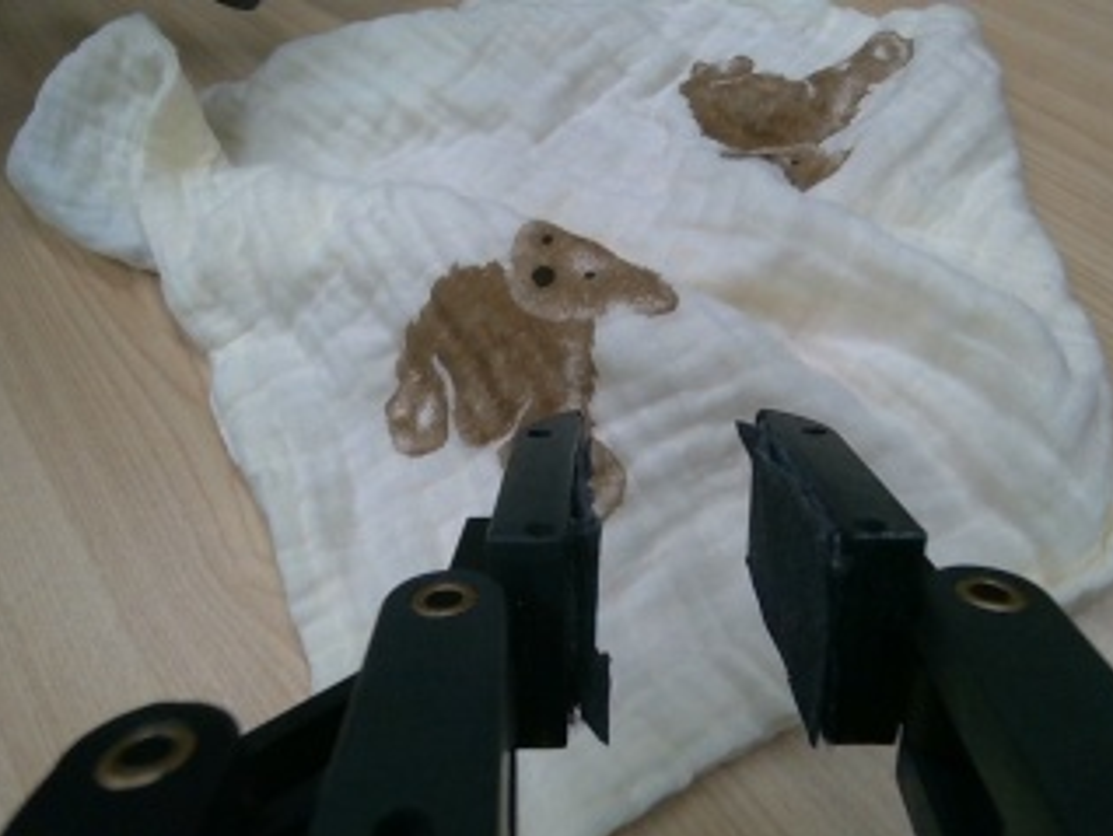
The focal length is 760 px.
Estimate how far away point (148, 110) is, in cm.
21.7
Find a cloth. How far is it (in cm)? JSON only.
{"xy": [365, 180], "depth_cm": 22.4}
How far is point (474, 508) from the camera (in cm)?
16.4
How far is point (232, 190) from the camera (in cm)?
21.5
